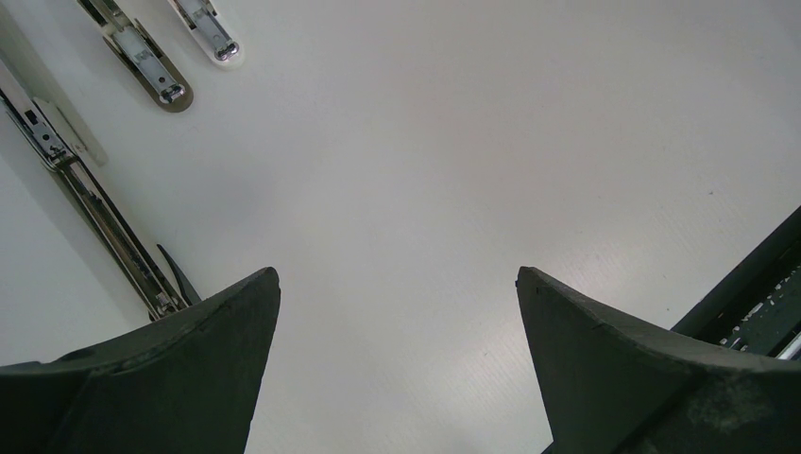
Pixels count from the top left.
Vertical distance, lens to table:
13 inches
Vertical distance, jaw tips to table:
7 inches
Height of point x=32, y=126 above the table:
1 inch
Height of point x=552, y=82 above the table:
0 inches
